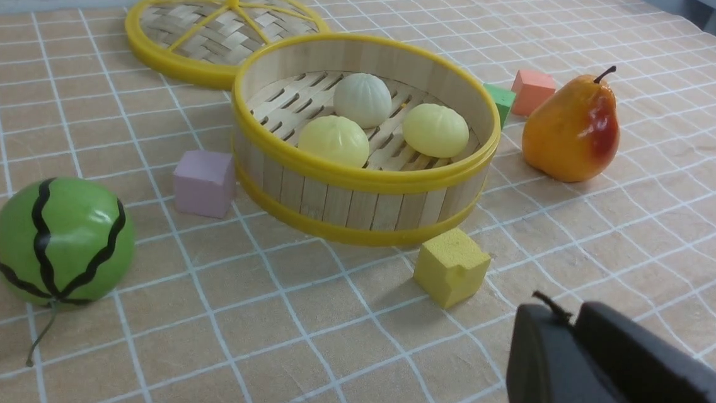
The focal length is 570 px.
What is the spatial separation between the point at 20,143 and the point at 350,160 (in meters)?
0.272

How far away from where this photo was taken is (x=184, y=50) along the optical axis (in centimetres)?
57.5

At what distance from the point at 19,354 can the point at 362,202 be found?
230mm

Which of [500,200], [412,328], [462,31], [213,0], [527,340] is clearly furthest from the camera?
[462,31]

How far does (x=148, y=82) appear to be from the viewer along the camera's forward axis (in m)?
0.563

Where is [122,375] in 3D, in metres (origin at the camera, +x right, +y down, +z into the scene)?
(-0.133, 0.098, 0.318)

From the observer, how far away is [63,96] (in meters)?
0.521

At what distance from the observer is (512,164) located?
551 mm

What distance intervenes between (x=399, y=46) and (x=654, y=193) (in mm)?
284

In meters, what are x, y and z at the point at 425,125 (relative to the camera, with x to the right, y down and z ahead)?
(0.056, -0.063, 0.474)

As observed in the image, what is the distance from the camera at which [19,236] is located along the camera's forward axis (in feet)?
0.987

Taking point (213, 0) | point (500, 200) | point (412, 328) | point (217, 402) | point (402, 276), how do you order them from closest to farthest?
point (217, 402), point (412, 328), point (402, 276), point (500, 200), point (213, 0)

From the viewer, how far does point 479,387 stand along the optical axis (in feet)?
1.159

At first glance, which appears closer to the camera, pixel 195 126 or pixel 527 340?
pixel 527 340

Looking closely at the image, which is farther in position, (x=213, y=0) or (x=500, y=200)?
(x=213, y=0)

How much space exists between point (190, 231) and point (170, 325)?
85 mm

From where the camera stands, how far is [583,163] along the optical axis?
0.504 meters

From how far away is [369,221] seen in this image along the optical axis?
0.419m

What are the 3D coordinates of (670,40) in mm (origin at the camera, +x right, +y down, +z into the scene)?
(496, -257, 923)

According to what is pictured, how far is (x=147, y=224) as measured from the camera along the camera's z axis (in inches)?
16.23

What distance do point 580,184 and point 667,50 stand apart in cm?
47.7

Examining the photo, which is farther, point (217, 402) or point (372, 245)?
point (372, 245)

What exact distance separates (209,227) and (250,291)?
0.229 feet
